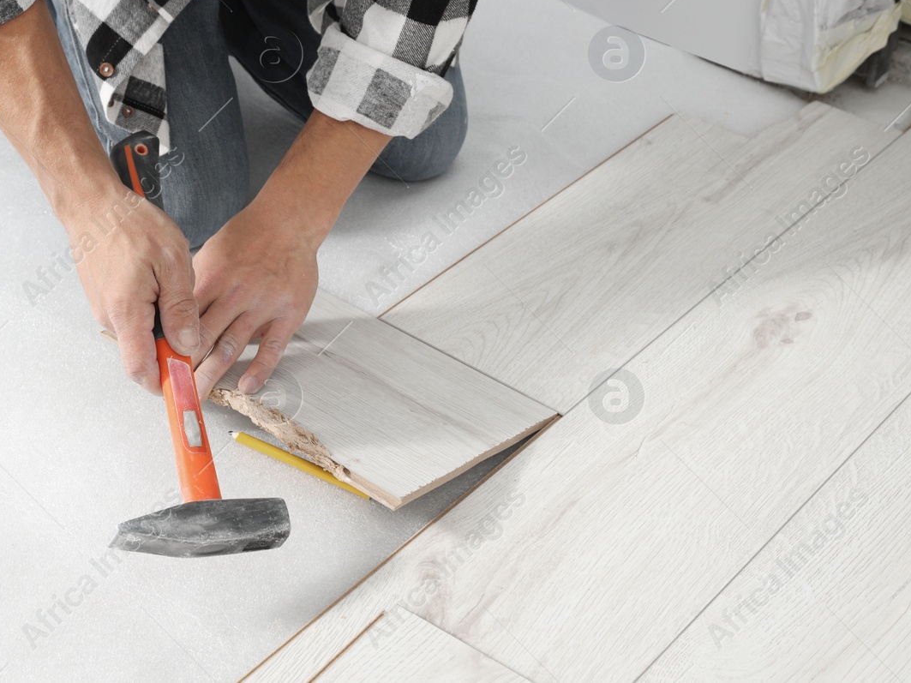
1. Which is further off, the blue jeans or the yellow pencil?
blue jeans
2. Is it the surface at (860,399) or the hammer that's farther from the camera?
surface at (860,399)
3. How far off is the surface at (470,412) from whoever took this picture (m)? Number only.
1.29
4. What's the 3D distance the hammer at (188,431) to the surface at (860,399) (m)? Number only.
0.57
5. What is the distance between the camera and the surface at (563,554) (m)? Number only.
1.20
